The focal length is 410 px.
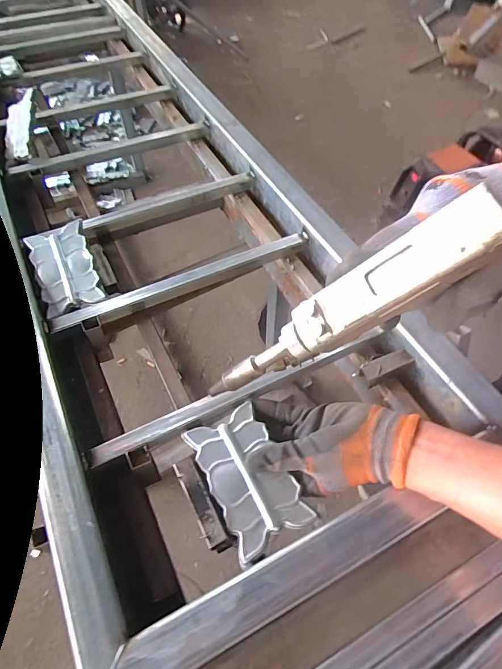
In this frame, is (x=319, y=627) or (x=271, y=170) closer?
(x=319, y=627)

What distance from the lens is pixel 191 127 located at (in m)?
0.756

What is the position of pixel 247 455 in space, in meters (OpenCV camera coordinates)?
(-0.004, 0.120, 0.404)

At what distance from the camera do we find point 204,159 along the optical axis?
0.753 meters

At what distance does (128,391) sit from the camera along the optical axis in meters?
1.445

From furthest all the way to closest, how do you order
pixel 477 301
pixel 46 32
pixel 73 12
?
pixel 73 12 > pixel 46 32 > pixel 477 301

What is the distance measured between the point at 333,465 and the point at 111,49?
1.167m

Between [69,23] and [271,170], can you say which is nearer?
[271,170]

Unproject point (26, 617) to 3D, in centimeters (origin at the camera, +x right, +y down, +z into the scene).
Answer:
(-58.7, 73.8, 106.7)

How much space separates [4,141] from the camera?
2.459 feet

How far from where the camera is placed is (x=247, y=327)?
1.529m

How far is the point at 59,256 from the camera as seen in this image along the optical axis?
549mm

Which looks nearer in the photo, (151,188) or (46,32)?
(46,32)

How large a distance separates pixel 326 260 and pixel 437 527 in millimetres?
343

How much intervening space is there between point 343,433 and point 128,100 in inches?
31.71

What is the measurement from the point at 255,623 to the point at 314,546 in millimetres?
72

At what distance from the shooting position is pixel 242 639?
1.015 feet

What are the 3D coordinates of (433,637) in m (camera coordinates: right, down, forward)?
(0.144, 0.239, 0.322)

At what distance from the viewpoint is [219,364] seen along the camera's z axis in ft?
4.762

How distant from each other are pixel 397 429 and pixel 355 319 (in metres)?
0.158

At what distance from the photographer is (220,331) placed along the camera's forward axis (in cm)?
151.2

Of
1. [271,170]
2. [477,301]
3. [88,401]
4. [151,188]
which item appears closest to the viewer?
[477,301]

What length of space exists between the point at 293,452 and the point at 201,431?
0.327 ft
